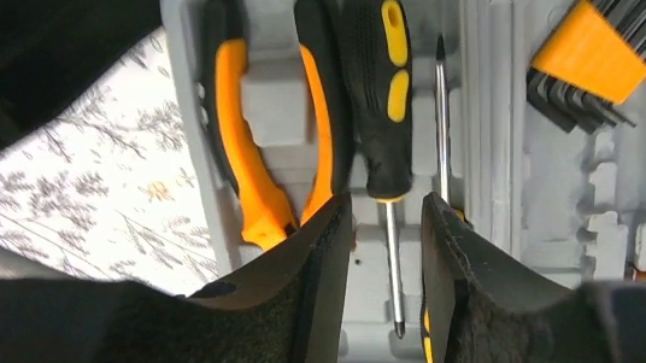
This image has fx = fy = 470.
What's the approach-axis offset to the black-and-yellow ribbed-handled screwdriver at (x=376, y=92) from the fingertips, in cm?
Around 4.2 cm
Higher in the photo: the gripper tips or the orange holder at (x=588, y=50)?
The orange holder at (x=588, y=50)
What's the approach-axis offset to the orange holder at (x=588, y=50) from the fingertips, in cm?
Around 5.4 cm
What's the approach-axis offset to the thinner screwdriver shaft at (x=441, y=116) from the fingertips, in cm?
Around 4.3 cm
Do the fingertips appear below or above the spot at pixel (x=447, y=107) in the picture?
Below
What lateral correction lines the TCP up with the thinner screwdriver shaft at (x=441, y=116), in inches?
Right: 0.8 in
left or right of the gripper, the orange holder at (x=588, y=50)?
Right
